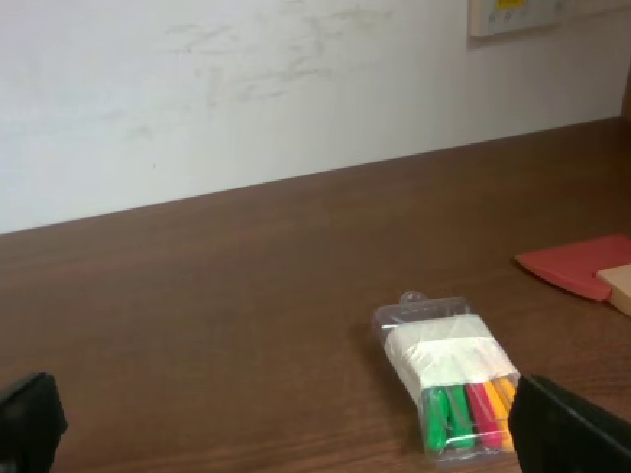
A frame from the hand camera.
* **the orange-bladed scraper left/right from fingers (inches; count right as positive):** 10
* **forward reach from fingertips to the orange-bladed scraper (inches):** 10
